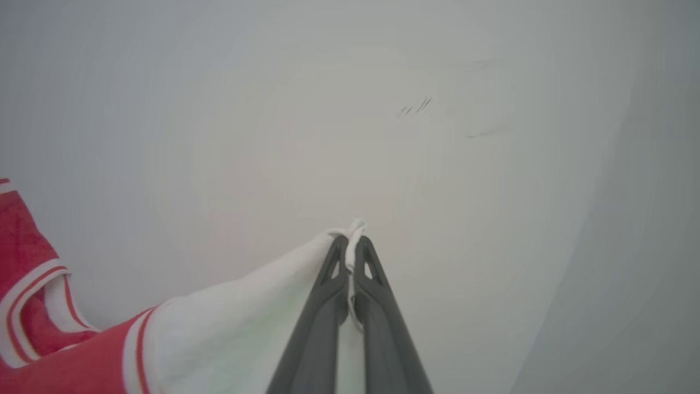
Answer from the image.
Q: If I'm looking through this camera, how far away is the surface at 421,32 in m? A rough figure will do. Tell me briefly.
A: Roughly 0.31m.
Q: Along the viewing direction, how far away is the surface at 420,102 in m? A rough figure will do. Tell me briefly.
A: Estimated at 0.31m.
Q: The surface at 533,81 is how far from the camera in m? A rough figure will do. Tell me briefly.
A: It's roughly 0.29m from the lens.
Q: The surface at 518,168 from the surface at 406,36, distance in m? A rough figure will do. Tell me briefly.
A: My estimate is 0.20m.
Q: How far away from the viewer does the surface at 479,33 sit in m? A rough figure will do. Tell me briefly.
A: Roughly 0.29m from the viewpoint.
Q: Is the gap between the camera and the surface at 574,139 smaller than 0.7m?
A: Yes.
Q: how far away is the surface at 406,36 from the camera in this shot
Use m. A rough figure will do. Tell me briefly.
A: I'd estimate 0.31m.
